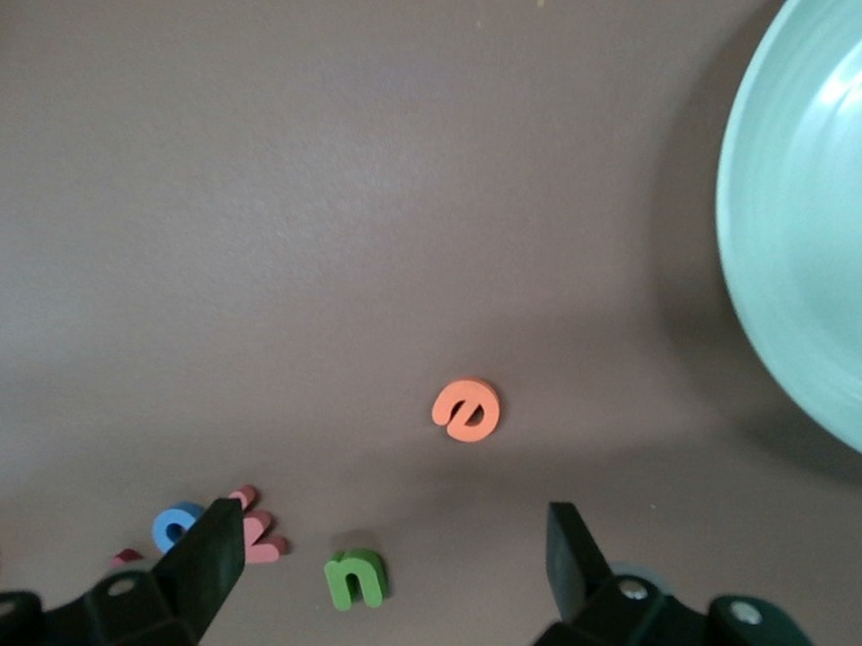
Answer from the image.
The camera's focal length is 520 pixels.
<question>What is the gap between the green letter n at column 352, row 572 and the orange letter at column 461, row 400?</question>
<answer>Approximately 6.5 cm</answer>
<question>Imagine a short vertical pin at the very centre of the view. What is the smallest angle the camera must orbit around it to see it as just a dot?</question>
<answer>Approximately 12°</answer>
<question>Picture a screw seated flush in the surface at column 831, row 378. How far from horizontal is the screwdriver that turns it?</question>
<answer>Approximately 59°</answer>
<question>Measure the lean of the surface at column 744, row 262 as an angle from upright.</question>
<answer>Approximately 40°</answer>
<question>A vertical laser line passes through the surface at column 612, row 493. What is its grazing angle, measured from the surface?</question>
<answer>Approximately 90°</answer>
